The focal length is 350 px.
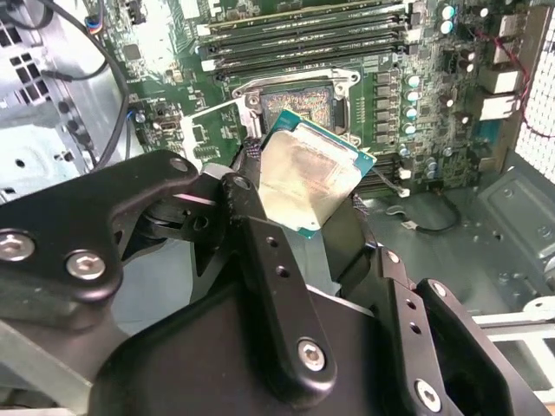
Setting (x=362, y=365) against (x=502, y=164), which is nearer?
(x=362, y=365)

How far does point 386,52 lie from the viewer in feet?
0.846

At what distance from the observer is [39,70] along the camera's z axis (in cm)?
27.8

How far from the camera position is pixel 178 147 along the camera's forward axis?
31.1cm

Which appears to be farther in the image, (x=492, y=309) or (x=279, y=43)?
(x=279, y=43)

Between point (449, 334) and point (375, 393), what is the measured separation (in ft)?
0.140

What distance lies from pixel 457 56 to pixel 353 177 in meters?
0.179

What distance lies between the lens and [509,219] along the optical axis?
24.5 centimetres

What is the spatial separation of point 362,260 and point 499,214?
0.190 metres

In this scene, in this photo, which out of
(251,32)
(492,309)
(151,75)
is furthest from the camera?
(151,75)

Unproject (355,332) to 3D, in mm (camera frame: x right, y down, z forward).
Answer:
(19, 30, 82)

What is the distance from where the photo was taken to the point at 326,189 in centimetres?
14.8

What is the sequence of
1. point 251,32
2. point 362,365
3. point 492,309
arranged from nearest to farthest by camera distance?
1. point 362,365
2. point 492,309
3. point 251,32

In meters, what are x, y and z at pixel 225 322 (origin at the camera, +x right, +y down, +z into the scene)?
(-0.010, 0.023, 0.067)

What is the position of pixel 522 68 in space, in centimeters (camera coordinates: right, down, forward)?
(17.3, -9.7, 23.9)

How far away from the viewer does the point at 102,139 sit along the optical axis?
321mm

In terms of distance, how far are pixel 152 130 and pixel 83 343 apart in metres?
0.270

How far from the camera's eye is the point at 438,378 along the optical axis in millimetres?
72

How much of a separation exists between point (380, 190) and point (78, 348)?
1.005 ft

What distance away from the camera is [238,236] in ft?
0.292

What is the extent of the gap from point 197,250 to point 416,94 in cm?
23.5

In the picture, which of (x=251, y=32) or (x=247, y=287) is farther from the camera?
(x=251, y=32)

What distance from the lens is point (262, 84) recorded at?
27.4cm
